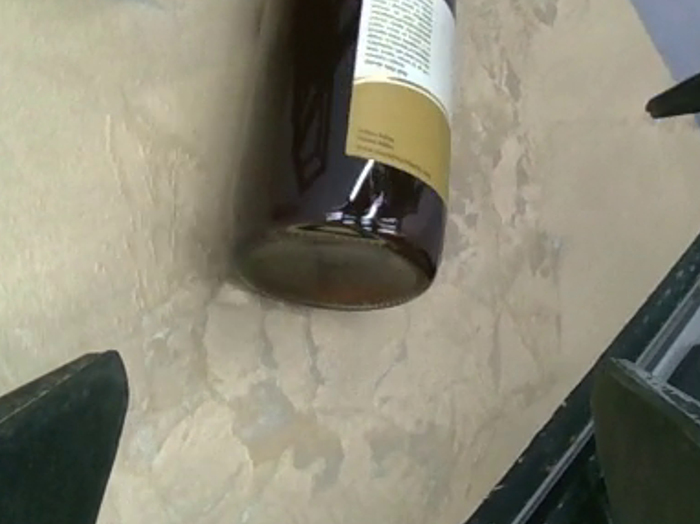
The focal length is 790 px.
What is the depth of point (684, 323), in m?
0.463
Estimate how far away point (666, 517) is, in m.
0.109
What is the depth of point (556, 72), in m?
0.461
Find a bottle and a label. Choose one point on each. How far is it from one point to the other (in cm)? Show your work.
Bottle: pixel (350, 165), depth ≈ 24.3 cm
Label: pixel (405, 55), depth ≈ 26.5 cm
Offset across the image ≈ 4.2 cm
Depth offset = 26.5 - 24.3 = 2.2 cm
Distance = √(offset across the image² + depth offset²) = √(4.2² + 2.2²) = 4.7 cm
